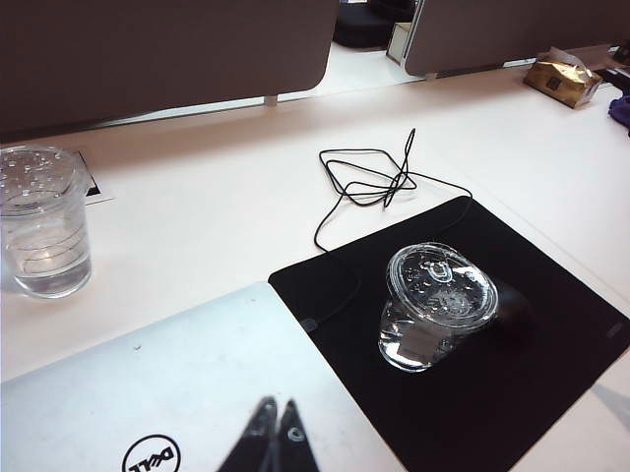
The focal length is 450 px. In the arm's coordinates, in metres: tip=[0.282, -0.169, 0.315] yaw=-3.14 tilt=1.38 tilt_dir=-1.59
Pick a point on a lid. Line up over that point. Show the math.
Lid: pixel (436, 282)
Where the gripper would land: below the image
Error right in the image ≈ 0.129 m
Error up in the image ≈ 0.227 m
Image right, in the arm's axes = (cos(yaw), sin(yaw)) = (cos(-3.14), sin(-3.14)) = (-1.000, -0.002)
Image up, in the arm's axes = (-sin(yaw), cos(yaw)) = (0.002, -1.000)
Move = error right × image right + error up × image up = 0.129 × (-1.000, -0.002) + 0.227 × (0.002, -1.000) = (-0.129, -0.227) m
Target = tip + move = (0.282, -0.169) + (-0.129, -0.227) = (0.153, -0.396) m
Length of the move = √((-0.129)² + (-0.227)²) = 0.261 m
Lined up before the move (within 0.02 m)? 0.261 ≥ 0.02, so no
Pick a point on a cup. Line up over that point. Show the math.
Cup: pixel (44, 181)
Where the gripper would land: below the image
Error right in the image ≈ -0.210 m
Error up in the image ≈ 0.265 m
Image right, in the arm's axes = (cos(yaw), sin(yaw)) = (cos(-3.14), sin(-3.14)) = (-1.000, -0.002)
Image up, in the arm's axes = (-sin(yaw), cos(yaw)) = (0.002, -1.000)
Move = error right × image right + error up × image up = -0.210 × (-1.000, -0.002) + 0.265 × (0.002, -1.000) = (0.211, -0.265) m
Target = tip + move = (0.282, -0.169) + (0.211, -0.265) = (0.493, -0.434) m
Length of the move = √(0.211² + (-0.265)²) = 0.339 m
Lined up before the move (within 0.02 m)? 0.339 ≥ 0.02, so no
